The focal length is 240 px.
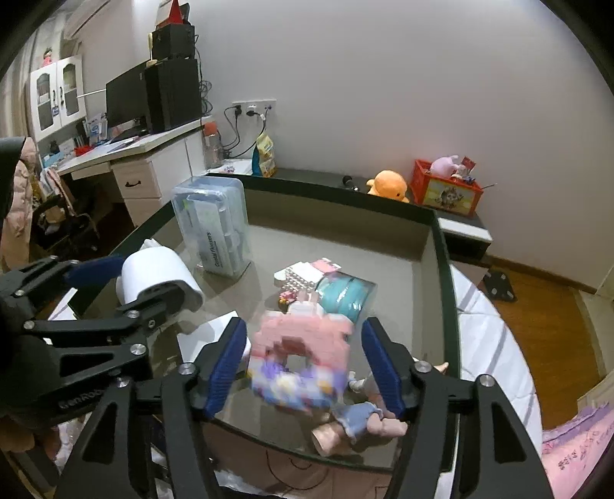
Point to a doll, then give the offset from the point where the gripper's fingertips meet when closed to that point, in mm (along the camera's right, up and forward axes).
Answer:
[357,422], offset (26, -42, -34)

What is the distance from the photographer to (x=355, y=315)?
5.42 inches

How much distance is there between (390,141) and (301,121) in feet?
1.512

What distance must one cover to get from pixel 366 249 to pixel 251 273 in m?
0.125

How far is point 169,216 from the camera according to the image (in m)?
0.230

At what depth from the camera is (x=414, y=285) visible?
8.45 inches

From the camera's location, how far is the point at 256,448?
0.116 meters

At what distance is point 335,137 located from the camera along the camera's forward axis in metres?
1.069

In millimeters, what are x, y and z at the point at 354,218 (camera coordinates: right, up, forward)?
(57, 48, 251)

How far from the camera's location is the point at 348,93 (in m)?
0.900

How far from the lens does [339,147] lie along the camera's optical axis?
1.101m

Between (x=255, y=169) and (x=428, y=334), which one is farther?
(x=255, y=169)

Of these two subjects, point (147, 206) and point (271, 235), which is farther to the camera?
point (147, 206)

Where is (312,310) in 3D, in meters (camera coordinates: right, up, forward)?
(0.005, -0.025, 0.123)

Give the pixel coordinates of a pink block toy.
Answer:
(303, 356)

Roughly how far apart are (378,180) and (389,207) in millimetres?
774

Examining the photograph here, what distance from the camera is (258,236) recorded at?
0.268m

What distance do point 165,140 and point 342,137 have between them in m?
0.846

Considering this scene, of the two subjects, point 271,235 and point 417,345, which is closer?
point 417,345
